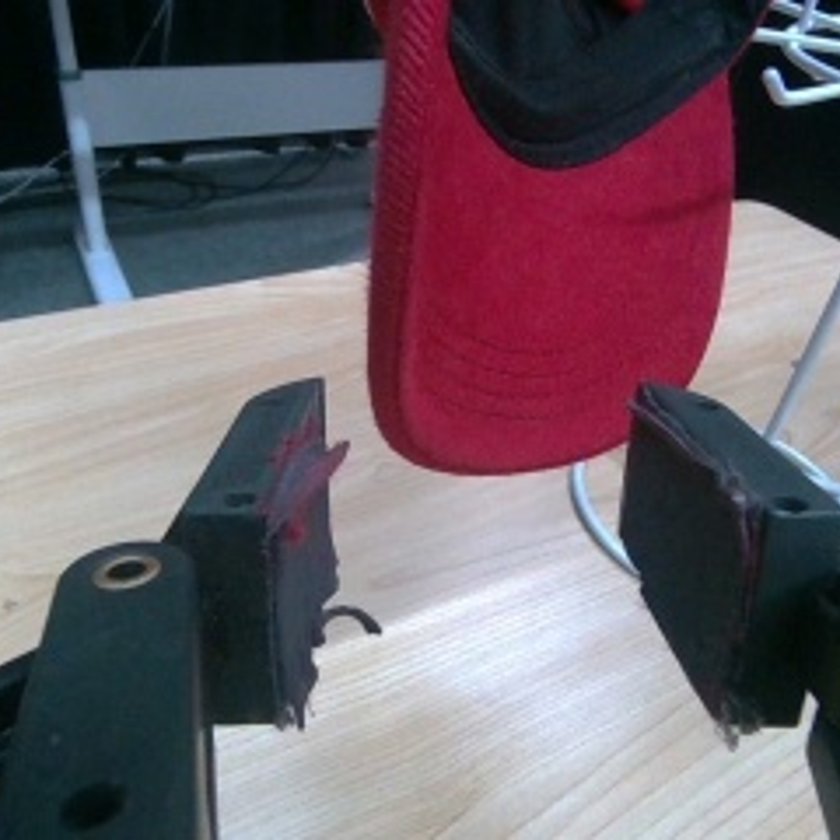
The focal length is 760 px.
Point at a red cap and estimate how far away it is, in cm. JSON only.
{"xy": [551, 222], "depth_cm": 18.0}
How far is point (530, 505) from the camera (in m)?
0.347
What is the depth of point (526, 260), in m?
0.175
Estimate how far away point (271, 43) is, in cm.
173.0
